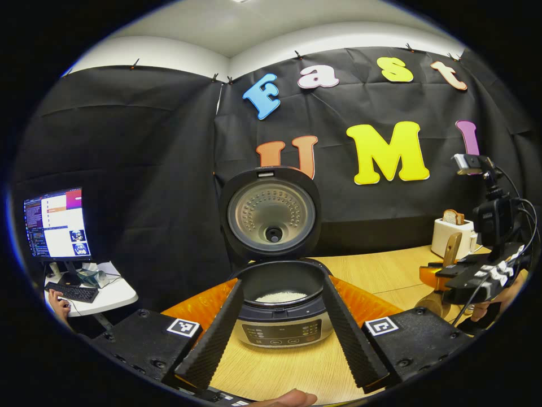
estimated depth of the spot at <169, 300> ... 27.4 inches.
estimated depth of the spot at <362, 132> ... 24.2 inches.
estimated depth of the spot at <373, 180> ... 24.6 inches.
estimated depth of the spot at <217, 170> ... 37.2 inches.
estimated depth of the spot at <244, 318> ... 7.9 inches.
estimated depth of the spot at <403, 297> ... 12.2 inches.
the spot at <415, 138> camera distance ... 19.5 inches.
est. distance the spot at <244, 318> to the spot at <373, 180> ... 26.8 inches.
